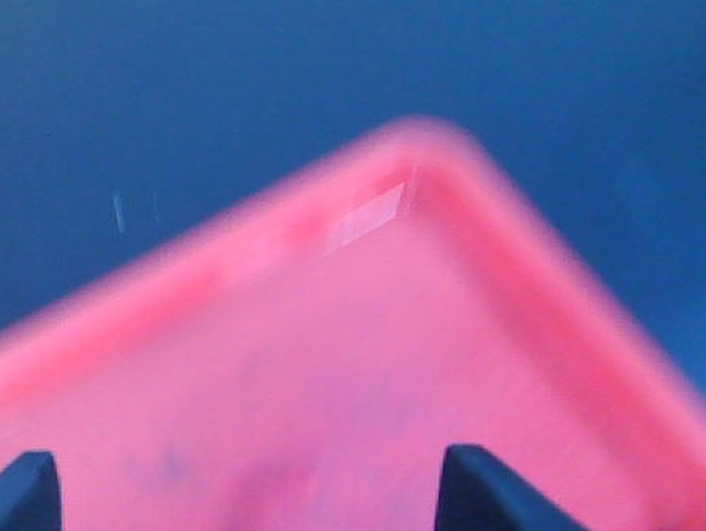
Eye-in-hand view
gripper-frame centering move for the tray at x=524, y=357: 14.9cm to the right, then 10.9cm down
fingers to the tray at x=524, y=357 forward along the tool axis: 28.2cm
